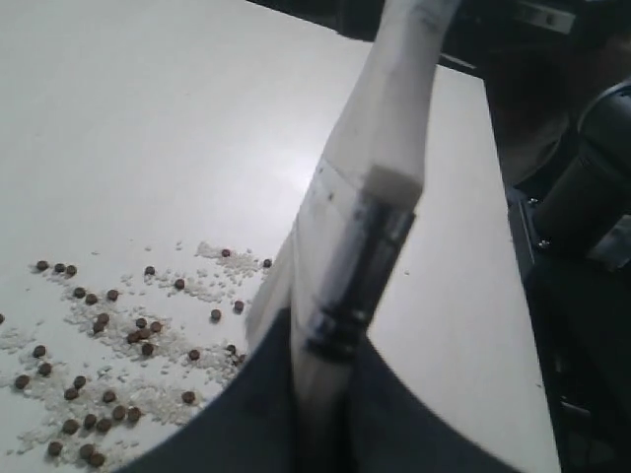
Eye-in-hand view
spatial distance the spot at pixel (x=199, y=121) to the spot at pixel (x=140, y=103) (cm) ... 6.7
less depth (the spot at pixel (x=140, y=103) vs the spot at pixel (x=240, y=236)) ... spot at pixel (x=240, y=236)
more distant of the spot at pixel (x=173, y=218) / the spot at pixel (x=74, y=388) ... spot at pixel (x=173, y=218)
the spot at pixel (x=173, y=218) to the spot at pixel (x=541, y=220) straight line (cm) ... 35.9
